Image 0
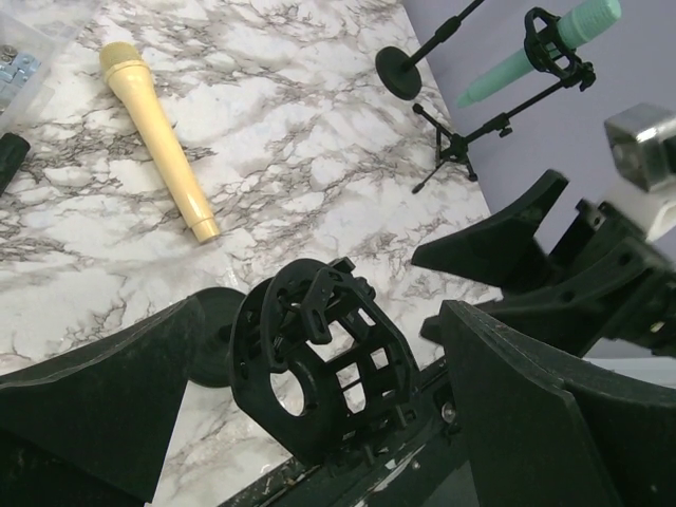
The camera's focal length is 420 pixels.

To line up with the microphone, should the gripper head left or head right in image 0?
left
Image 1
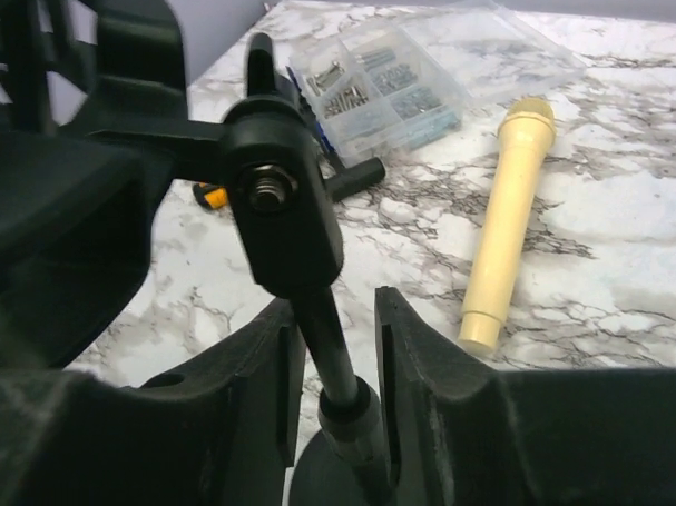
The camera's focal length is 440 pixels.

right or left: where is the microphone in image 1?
right
